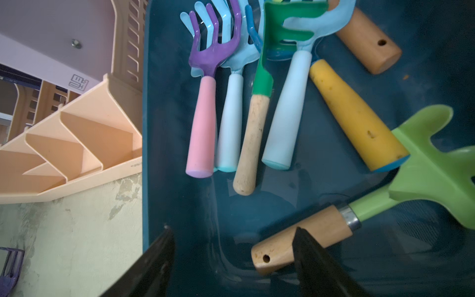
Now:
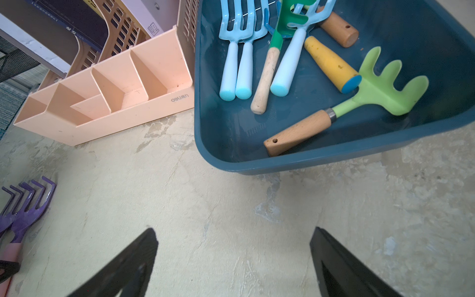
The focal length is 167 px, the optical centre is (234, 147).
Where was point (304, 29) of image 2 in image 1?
[308, 50]
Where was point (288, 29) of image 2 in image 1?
[283, 45]
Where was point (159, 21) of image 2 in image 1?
[84, 69]
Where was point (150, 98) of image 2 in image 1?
[105, 167]
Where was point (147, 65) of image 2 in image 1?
[93, 120]
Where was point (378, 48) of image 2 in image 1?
[449, 112]
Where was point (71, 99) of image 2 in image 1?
[21, 165]
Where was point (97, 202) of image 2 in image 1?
[78, 278]
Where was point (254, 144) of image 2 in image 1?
[242, 237]
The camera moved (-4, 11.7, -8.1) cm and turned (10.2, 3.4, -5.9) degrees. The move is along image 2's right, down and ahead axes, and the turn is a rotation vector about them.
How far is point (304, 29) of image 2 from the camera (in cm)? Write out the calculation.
In image 1: (308, 50)
Lens distortion: small, but non-square pixels can throw off triangulation
Estimated depth ≈ 25.0 cm
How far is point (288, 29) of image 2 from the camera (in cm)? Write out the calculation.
In image 1: (283, 45)
Lens distortion: small, but non-square pixels can throw off triangulation
Estimated depth ≈ 26.2 cm
